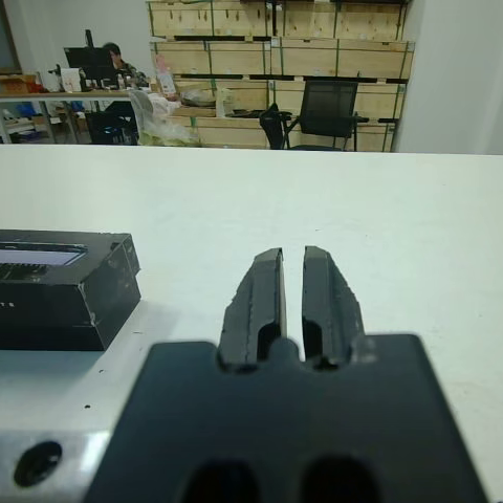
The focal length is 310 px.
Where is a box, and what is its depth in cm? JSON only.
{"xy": [41, 298], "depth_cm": 14.8}
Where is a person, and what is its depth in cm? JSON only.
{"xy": [112, 57], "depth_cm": 353.7}
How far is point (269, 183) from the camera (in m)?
0.441
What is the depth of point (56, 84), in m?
3.157
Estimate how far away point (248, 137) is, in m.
2.593
